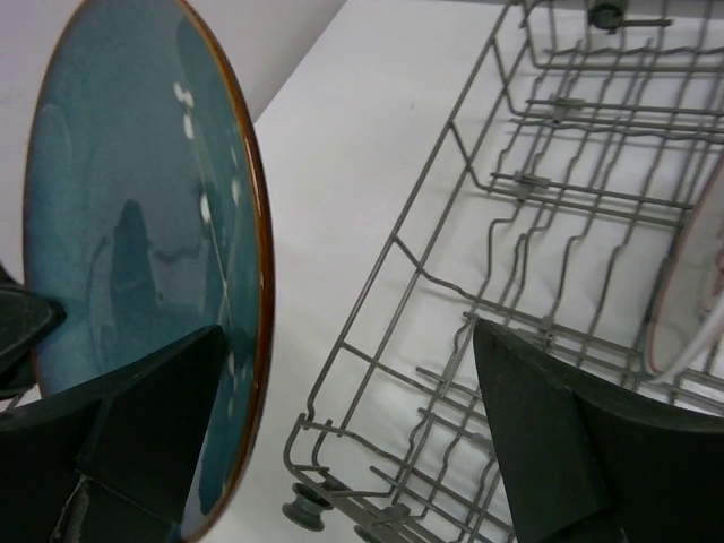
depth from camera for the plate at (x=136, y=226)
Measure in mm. It's about 181 mm away.
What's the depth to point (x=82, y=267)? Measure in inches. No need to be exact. I'd estimate 8 in.
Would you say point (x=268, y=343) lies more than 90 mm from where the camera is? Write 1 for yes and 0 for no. 1
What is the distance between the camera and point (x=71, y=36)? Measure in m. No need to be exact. Somewhere near 0.17 m.
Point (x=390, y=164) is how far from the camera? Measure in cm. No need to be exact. 47 cm, roughly.
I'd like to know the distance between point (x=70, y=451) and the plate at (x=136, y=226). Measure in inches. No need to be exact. About 5 in.
